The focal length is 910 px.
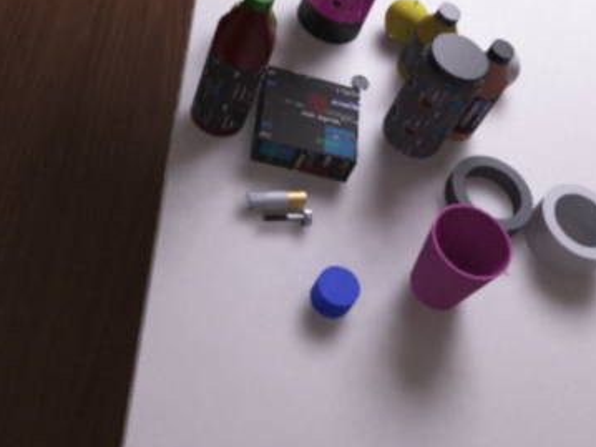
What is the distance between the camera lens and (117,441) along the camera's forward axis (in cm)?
158.2

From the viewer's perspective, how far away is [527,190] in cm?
108.7

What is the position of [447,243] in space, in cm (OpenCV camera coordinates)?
(16.5, 2.2, 99.3)

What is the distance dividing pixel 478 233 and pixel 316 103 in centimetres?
23.9

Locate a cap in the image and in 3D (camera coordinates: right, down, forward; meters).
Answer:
(334, 291), at (0.038, 0.068, 0.926)

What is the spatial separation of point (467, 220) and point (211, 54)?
0.32 meters

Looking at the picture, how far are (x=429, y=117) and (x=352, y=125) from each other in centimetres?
8.8

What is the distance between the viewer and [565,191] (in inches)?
42.13

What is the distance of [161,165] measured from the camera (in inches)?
75.05

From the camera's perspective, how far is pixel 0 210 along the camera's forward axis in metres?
1.75

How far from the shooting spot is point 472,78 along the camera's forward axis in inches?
38.47

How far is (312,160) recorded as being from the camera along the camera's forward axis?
1.01 metres

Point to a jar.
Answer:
[435, 95]

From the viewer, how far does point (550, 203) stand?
3.453ft

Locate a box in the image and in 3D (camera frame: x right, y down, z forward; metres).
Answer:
[306,125], at (0.010, -0.110, 1.018)

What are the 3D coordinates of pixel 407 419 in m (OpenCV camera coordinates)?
(0.109, 0.193, 0.906)
